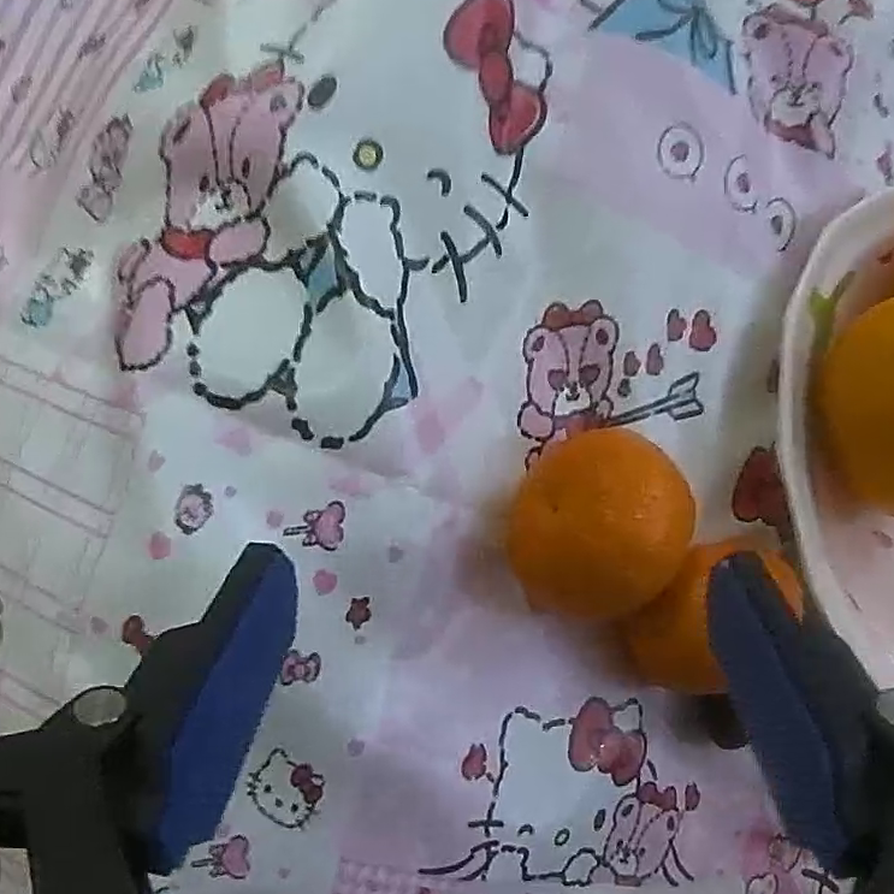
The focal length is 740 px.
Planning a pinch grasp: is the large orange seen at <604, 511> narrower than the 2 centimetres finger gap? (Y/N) N
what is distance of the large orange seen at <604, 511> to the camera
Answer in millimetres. 153 millimetres
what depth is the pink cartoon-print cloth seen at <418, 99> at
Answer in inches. 7.0 inches
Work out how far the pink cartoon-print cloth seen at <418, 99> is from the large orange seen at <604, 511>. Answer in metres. 0.110 metres
